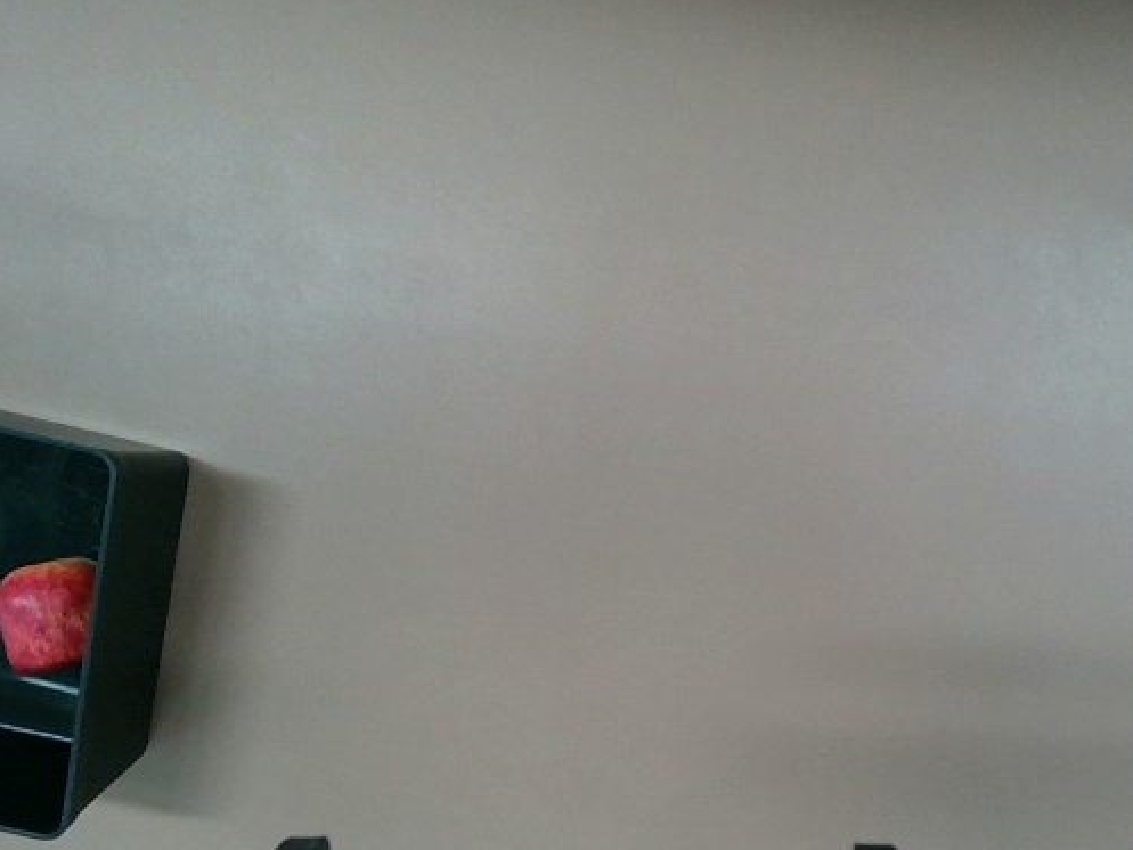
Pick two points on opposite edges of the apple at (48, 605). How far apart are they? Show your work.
Physical size ~ 6.6 cm
Edges: (38, 563), (63, 665)
Size in the image = sqrt((63 - 38)**2 + (665 - 563)**2) = 105 px
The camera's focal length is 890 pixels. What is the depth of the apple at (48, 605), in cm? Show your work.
Depth = focal length * physical size / size in the image = 890 * 6.6 / 105 = 55.9 cm
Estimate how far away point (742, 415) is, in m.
0.590
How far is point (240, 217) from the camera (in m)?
0.569
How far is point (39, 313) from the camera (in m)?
0.578
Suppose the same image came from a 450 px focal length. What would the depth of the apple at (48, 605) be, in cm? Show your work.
Depth = focal length * physical size / size in the image = 450 * 6.6 / 105 = 28.3 cm
